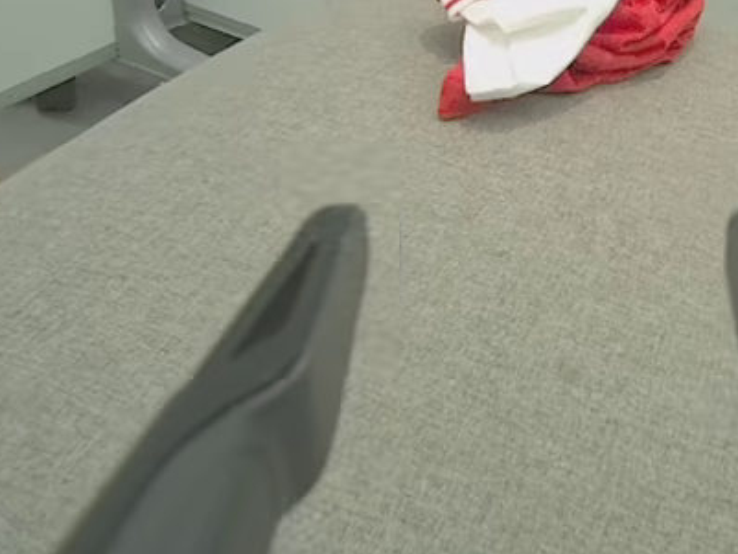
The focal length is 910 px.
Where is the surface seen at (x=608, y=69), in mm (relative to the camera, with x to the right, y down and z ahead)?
(107, -94, 386)

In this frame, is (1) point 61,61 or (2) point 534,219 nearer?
(2) point 534,219

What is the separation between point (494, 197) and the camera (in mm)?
324

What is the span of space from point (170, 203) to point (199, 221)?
1.7cm

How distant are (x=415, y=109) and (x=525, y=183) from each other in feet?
0.217

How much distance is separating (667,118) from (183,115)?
0.205 m

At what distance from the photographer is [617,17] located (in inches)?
14.85

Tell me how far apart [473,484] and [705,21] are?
0.355m

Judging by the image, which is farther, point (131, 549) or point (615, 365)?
point (615, 365)

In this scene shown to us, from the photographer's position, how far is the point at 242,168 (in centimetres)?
33.9

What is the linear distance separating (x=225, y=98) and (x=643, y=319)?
8.00 inches

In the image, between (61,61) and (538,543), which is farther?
(61,61)

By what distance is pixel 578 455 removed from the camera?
0.242 metres

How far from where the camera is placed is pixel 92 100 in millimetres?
1053

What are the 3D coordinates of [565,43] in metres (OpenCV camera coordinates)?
(0.081, -0.098, 0.359)

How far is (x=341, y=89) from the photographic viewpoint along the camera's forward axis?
389 millimetres

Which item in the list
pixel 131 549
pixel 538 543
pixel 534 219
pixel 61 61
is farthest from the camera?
pixel 61 61

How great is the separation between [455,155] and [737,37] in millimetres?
226

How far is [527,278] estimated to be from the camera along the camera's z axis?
29.2 centimetres

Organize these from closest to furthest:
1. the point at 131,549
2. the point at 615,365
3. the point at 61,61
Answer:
the point at 131,549 < the point at 615,365 < the point at 61,61

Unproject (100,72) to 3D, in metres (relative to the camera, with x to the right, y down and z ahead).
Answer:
(-0.293, -0.229, 1.027)

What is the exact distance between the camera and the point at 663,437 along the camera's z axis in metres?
0.246

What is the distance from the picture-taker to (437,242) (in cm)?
30.6
